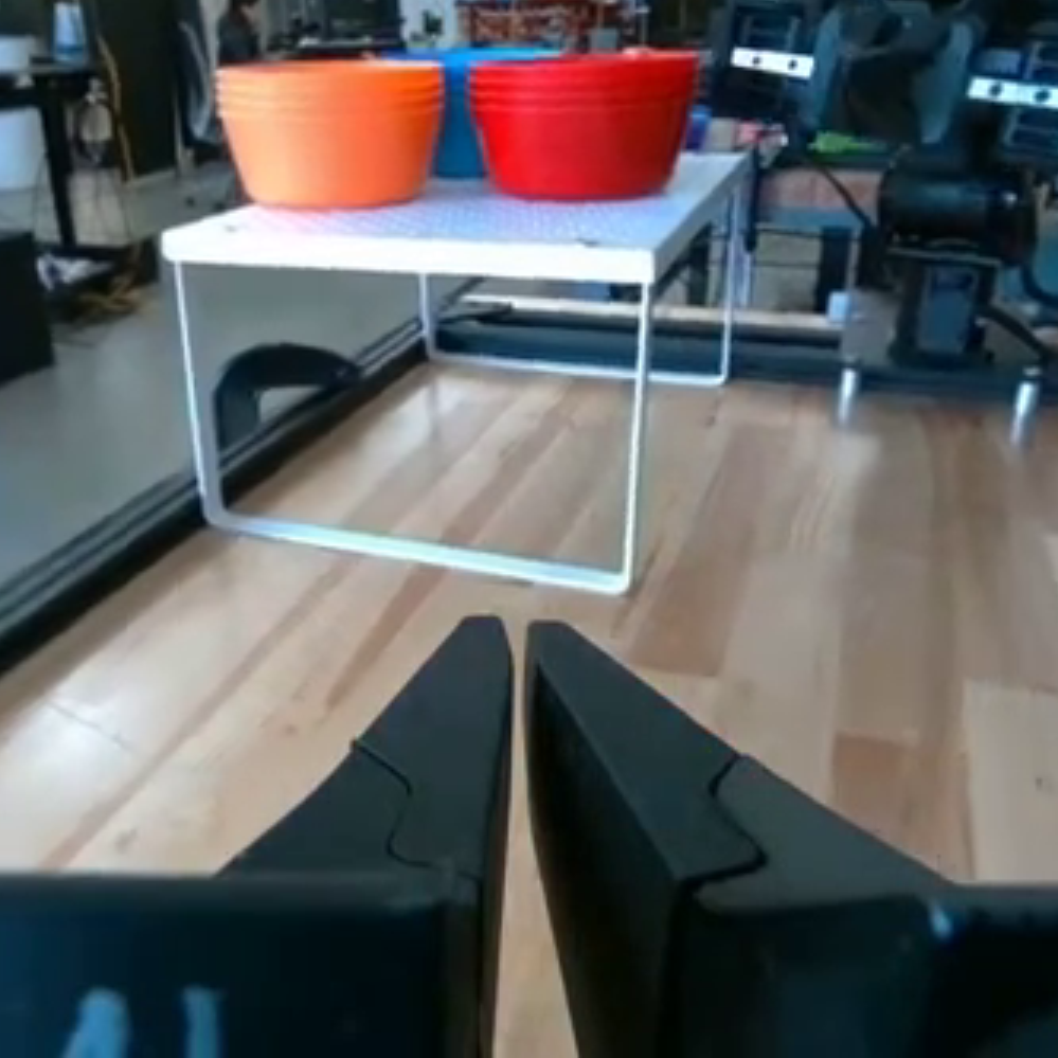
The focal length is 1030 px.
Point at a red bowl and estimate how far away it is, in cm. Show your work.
Location: (576, 150)
Endpoints: (485, 152), (678, 148)
Span in pixels = √((678 - 485)² + (152 - 148)²) = 193 px
Actual span ≈ 9.5 cm
Distance = focal length × actual span / span in pixels = 1030 × 9.5 / 193 = 50.7 cm
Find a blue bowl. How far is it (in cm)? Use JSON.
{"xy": [455, 166], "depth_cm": 57.2}
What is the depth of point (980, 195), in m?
0.599
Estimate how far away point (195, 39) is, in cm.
374.5
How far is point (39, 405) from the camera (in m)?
3.008
